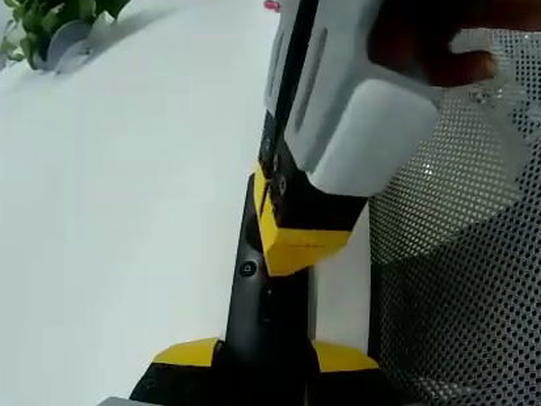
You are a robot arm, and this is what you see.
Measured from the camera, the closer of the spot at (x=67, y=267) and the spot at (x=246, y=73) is the spot at (x=67, y=267).
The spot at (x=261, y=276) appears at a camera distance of 126 millimeters.
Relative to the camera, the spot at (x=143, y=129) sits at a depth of 217 millimeters.
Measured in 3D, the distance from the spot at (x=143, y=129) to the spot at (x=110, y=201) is 76 millimeters.
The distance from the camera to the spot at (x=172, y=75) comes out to 271 millimeters.
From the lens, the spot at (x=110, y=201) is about 174 millimeters away.
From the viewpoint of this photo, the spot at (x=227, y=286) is 144 millimeters away.
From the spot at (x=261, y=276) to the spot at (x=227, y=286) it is 28 millimeters.
